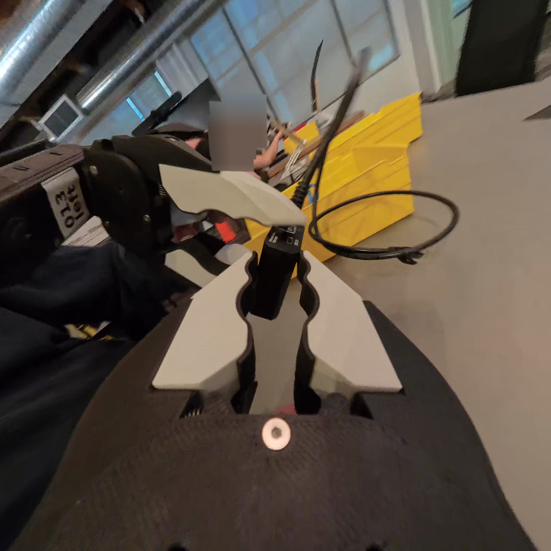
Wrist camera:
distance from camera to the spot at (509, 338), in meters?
About 0.176m.
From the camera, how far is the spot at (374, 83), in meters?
About 4.113m.
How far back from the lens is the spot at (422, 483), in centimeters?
About 4.3cm.
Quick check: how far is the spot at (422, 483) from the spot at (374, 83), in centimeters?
About 561.7cm.
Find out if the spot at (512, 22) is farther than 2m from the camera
No.
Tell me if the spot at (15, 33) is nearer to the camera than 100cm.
No.
